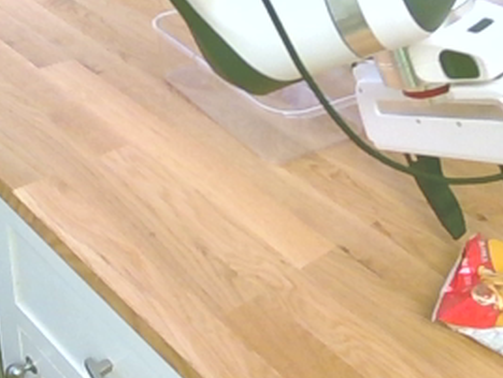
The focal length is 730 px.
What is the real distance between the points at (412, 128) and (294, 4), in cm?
20.7
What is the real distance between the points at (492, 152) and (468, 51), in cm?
9.0
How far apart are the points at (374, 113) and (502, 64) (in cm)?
16.5
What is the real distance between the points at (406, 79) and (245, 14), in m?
0.150
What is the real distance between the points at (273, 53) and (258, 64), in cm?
1.5
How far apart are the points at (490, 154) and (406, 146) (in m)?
0.094
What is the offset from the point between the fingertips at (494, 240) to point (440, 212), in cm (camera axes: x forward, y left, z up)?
2.4, 4.1, 2.4
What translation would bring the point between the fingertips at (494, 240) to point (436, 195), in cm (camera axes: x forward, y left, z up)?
1.5, 4.7, 3.9
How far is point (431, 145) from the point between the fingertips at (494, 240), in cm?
10.9
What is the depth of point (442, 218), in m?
0.669
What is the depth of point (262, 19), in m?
0.473
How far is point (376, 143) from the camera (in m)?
0.675
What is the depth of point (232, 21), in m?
0.479
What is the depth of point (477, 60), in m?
0.499
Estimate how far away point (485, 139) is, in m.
0.555
